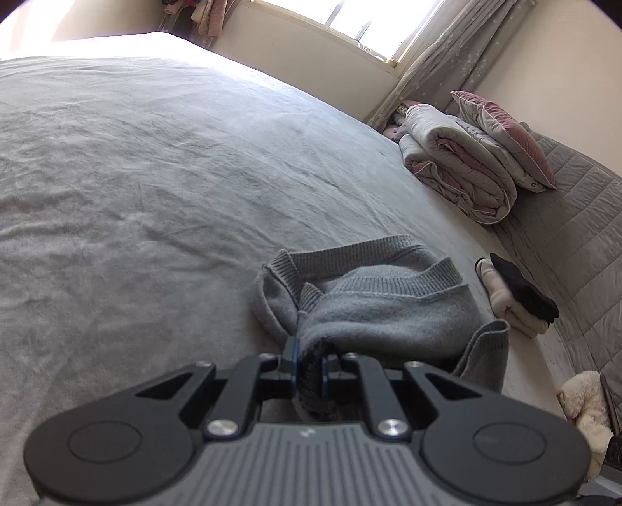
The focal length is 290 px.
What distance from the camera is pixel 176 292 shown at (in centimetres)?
19.0

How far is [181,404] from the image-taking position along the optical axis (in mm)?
65

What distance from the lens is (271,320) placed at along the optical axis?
203mm

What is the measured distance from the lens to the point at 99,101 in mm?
312

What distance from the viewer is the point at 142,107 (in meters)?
0.36

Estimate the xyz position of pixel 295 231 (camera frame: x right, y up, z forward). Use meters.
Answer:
(-0.012, 0.047, 0.318)

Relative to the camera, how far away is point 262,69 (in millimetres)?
1898

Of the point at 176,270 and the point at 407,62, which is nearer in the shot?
the point at 176,270

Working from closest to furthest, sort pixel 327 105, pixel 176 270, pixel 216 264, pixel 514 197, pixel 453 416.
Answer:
1. pixel 453 416
2. pixel 176 270
3. pixel 216 264
4. pixel 514 197
5. pixel 327 105

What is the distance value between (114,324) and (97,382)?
0.04 metres

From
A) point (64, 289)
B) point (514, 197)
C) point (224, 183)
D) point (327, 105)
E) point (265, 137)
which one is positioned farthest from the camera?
point (327, 105)

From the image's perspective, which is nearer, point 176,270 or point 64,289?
point 64,289

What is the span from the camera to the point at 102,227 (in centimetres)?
18.7

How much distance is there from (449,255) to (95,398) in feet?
1.97

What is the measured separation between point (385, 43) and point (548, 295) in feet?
7.55

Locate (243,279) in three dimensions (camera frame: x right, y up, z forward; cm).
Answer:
(-5.1, -0.5, 23.3)

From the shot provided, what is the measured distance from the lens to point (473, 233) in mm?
826

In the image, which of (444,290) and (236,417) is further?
(444,290)

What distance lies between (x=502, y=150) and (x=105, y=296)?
47.78 inches

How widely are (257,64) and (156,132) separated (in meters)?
2.15

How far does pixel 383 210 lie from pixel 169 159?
1.235 feet

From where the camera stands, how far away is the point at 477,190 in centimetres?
95.9

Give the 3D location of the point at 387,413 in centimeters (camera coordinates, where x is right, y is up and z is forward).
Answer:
(2.0, -3.5, 6.5)
